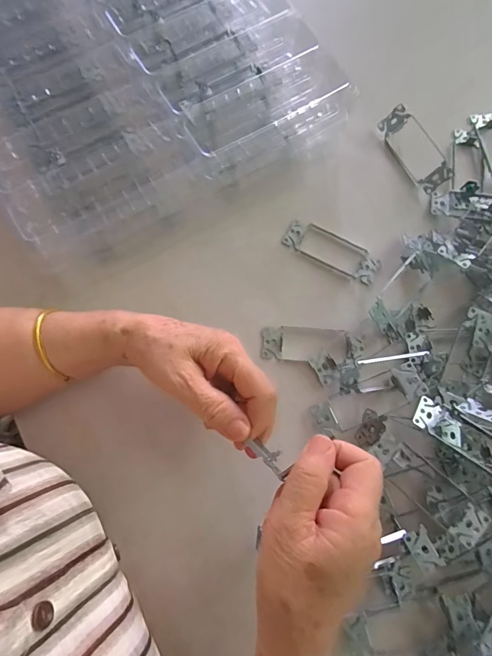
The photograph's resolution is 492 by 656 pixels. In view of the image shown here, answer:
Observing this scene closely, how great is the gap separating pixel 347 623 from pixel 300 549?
0.16 meters

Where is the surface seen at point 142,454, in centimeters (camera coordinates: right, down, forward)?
(-10.1, 12.2, 36.8)

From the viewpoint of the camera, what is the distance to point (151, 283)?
0.40m

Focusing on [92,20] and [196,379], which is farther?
[92,20]

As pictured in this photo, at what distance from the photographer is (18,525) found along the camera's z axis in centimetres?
21.0

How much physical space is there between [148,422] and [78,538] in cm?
14.6

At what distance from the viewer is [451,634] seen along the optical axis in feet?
1.04

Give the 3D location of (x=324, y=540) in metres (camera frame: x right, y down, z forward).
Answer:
(0.047, 0.128, 0.228)

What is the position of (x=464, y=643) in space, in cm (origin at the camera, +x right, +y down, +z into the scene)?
(17.9, 25.8, 31.1)

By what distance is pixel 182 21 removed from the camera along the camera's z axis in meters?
0.40

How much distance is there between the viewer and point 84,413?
0.37 m

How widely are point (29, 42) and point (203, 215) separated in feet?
0.82

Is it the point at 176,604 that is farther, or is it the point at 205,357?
the point at 176,604

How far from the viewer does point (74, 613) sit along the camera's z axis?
0.711 feet

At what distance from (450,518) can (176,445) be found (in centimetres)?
25.3

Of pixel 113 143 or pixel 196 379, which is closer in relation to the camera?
pixel 196 379

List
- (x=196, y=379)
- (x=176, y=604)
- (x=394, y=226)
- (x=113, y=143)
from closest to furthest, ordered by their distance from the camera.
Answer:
(x=196, y=379)
(x=176, y=604)
(x=113, y=143)
(x=394, y=226)

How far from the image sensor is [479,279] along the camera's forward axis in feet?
1.32

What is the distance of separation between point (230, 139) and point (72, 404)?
31.1cm

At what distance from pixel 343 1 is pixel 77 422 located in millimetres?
641

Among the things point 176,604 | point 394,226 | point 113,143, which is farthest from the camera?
point 394,226

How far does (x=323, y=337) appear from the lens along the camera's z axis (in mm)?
390

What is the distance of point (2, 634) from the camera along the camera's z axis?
7.07 inches
